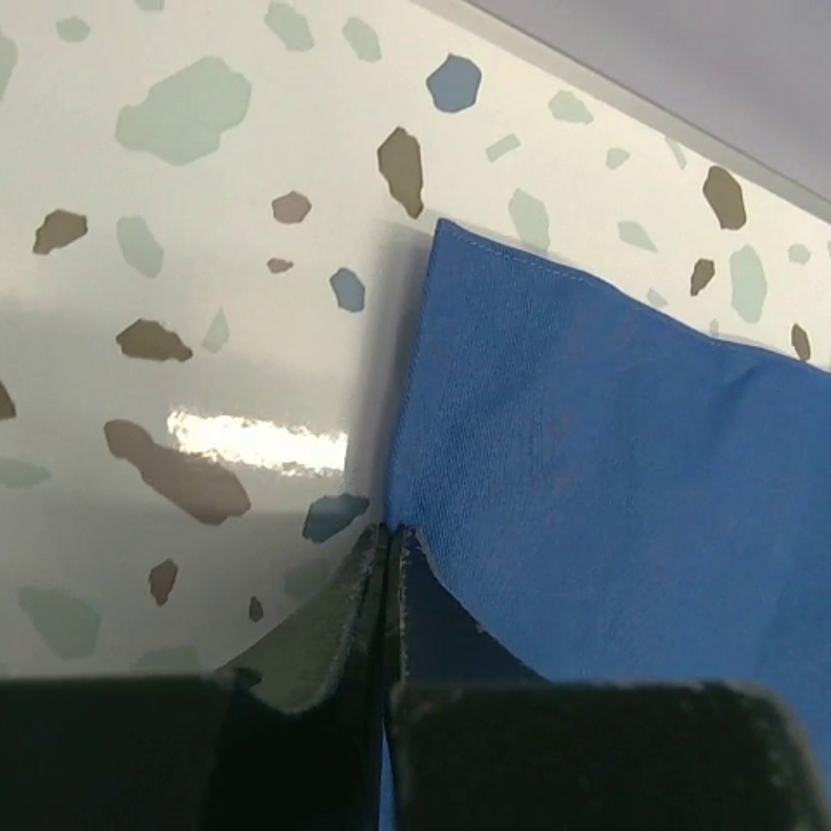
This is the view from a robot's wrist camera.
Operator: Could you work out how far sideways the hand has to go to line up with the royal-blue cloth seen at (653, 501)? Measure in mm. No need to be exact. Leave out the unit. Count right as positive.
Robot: 69
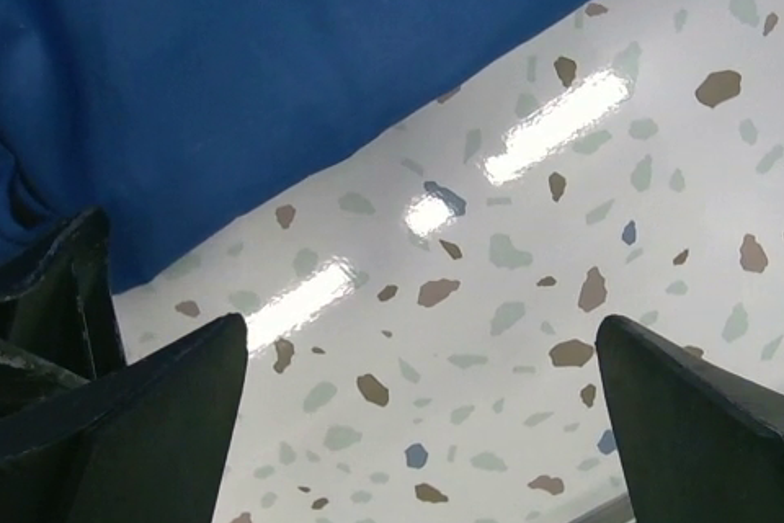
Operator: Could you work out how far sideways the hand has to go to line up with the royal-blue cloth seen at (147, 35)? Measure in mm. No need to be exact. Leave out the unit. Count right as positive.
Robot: -104
